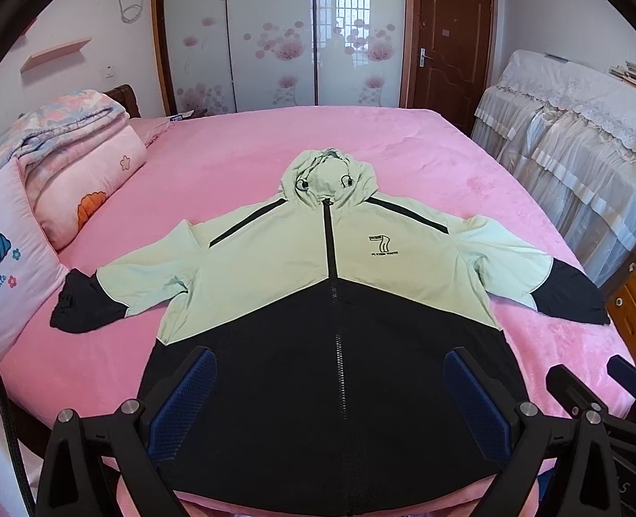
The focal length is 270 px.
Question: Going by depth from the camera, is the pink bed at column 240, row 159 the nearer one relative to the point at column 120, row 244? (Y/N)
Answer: N

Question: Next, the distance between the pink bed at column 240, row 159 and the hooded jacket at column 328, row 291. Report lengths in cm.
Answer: 66.8

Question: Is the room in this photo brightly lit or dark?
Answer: Brightly lit

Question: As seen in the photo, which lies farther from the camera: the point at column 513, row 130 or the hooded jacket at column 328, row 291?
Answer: point at column 513, row 130

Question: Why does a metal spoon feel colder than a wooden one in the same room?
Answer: Metal conducts heat away from your hand faster than wood does.

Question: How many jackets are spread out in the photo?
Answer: One

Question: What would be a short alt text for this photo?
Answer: Two-tone hooded jacket laid flat on a pink bed, with robot grippers in front

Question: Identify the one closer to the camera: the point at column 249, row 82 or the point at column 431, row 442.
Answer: point at column 431, row 442

